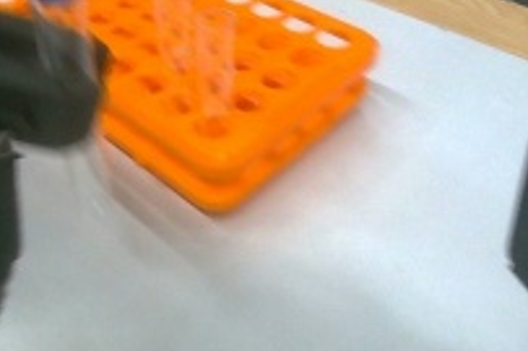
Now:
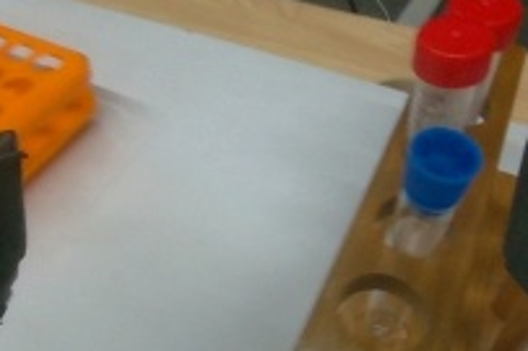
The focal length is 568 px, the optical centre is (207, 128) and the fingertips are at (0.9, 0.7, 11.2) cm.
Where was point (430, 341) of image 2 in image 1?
out of view
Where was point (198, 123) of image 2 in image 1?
[469, 126]
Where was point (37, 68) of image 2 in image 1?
[320, 45]
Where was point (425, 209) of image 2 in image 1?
out of view
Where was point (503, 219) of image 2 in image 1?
out of view
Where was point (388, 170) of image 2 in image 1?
out of view
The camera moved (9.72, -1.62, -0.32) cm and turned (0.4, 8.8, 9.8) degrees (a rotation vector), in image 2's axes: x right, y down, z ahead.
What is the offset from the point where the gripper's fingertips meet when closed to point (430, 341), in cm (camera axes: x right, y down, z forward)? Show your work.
Match in image 1: out of view, so can't triangulate
Depth ≈ 13.9 cm
Right of the camera = (x - centre x) * depth / focal length = (430 - 207) * 13.9 / 568 = 5.5 cm
Down from the camera = (y - centre y) * depth / focal length = (341 - 128) * 13.9 / 568 = 5.2 cm
From the fingertips = (right, down, depth) - fingertips = (5.5, 5.2, 13.9) - (0.9, 0.7, 11.2) = (4.6, 4.5, 2.7) cm
Would closing now pinch that exact spot? no
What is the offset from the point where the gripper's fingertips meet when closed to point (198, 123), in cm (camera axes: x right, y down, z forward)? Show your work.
Match in image 1: (469, 126)
Lens distortion: small
Without the rotation = (469, 126) rotated by (-0.4, -8.8, -9.8) degrees = (366, 95)
Parallax in x = 366 - 198 = 168 px
Pixels from centre = 366 - 207 = 159 px
Depth = (focal length * move right - pixels from centre * move ahead) / parallax = (568 * 9.72 - 159 * (-0.32)) / 168 = (5520.96 - (-50.88)) / 168 = 5571.84 / 168 = 33.2 cm
Right of the camera = (x - centre x) * depth / focal length = (198 - 207) * 33.2 / 568 = -0.5 cm
Down from the camera = (y - centre y) * depth / focal length = (123 - 128) * 33.2 / 568 = -0.3 cm
From the fingertips = (right, down, depth) - fingertips = (-0.5, -0.3, 33.2) - (0.9, 0.7, 11.2) = (-1.4, -1.0, 22.0) cm
Would closing now pinch that exact spot? no
